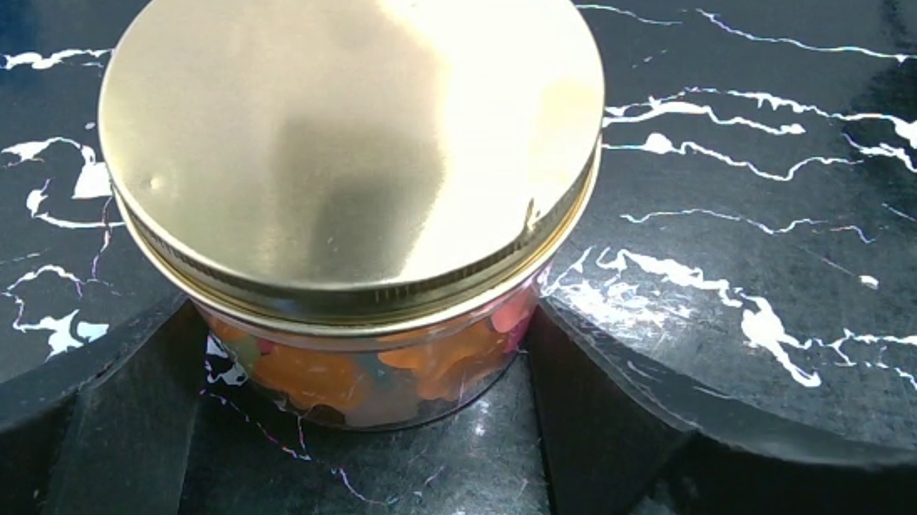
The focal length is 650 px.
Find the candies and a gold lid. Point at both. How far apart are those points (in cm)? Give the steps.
Candies: pixel (365, 365), depth ~ 10.6 cm
Gold lid: pixel (348, 106), depth ~ 10.0 cm
Difference in the image plane ~ 4.1 cm
Depth difference = 10.6 - 10.0 = 0.6 cm
Total distance = sqrt(difference in the image plane**2 + depth difference**2) = sqrt(4.1**2 + 0.6**2) = 4.1 cm
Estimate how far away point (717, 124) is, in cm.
18.2
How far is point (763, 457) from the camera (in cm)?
6.0
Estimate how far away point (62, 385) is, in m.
0.09
